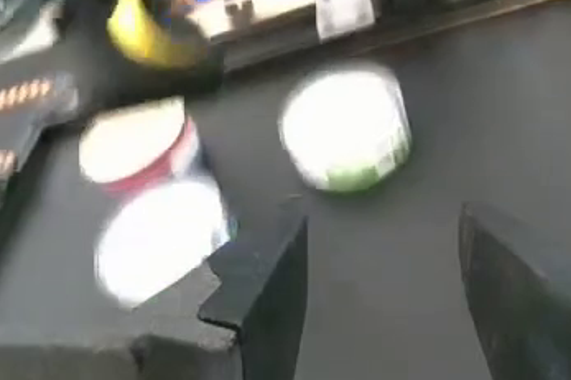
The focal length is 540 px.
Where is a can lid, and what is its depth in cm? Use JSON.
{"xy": [134, 135], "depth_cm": 37.4}
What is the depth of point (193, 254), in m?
0.300
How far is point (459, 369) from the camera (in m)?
0.244
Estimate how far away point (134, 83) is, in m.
0.212
